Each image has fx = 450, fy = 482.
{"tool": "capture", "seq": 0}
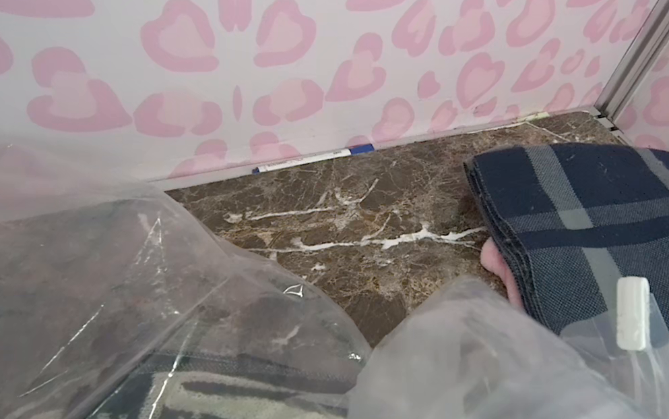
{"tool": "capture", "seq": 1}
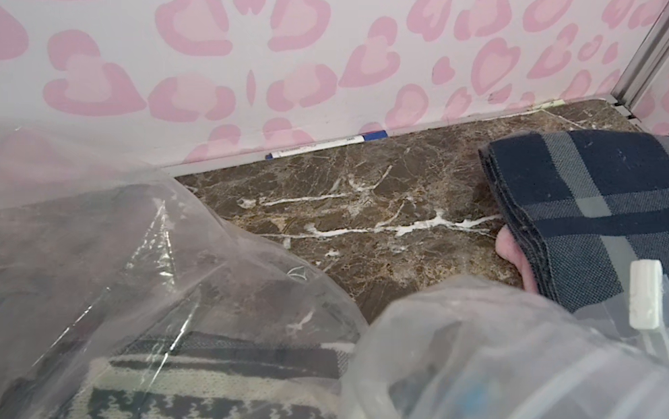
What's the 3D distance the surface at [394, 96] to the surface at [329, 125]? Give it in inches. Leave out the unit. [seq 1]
3.3

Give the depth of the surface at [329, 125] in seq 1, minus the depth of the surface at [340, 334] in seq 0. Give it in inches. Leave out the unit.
5.7

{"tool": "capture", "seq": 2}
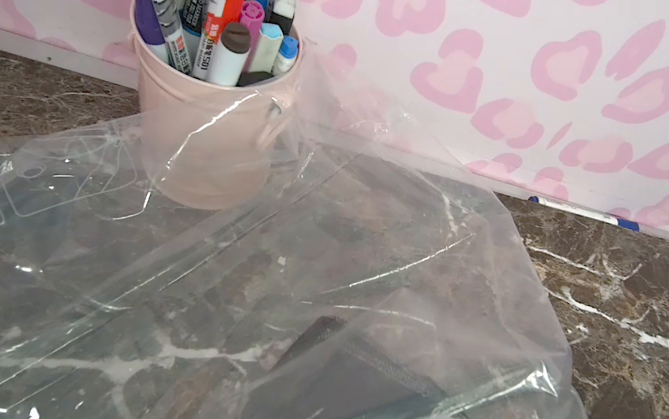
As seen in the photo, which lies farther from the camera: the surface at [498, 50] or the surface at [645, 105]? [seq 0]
surface at [645, 105]

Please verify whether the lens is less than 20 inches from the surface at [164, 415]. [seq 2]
Yes.

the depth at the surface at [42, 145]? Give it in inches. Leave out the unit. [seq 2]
13.0

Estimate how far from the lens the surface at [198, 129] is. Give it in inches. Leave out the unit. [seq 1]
18.1

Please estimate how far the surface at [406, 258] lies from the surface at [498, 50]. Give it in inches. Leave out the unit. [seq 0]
11.3

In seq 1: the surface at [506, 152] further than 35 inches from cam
No.

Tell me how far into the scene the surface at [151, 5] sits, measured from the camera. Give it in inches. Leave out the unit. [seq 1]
14.4

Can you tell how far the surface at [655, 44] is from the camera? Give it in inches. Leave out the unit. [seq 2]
13.4

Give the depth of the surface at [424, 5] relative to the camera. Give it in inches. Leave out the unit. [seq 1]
17.8

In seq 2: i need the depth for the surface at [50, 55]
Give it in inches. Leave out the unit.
15.0

